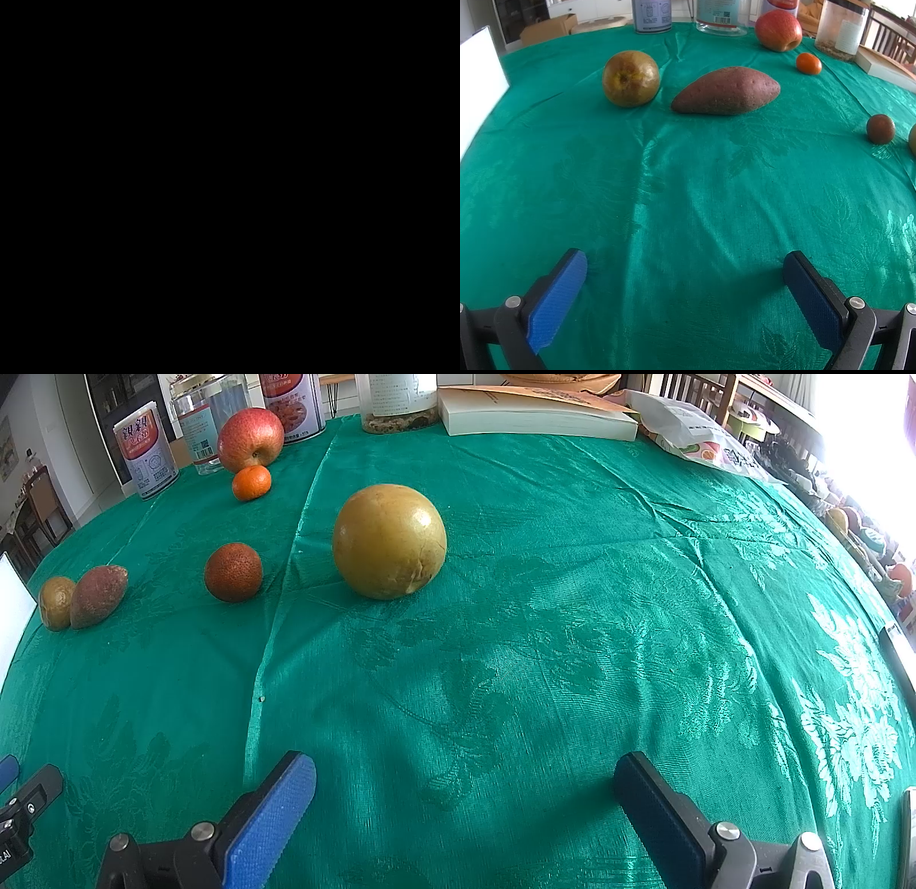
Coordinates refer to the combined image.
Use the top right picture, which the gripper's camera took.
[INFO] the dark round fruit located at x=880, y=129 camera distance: 6.1 in.
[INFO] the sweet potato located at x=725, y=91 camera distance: 6.1 in.
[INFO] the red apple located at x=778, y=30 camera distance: 9.5 in.
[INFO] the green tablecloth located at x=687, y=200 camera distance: 5.2 in.
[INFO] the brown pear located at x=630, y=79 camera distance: 6.2 in.
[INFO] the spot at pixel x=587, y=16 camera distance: 74.4 in.
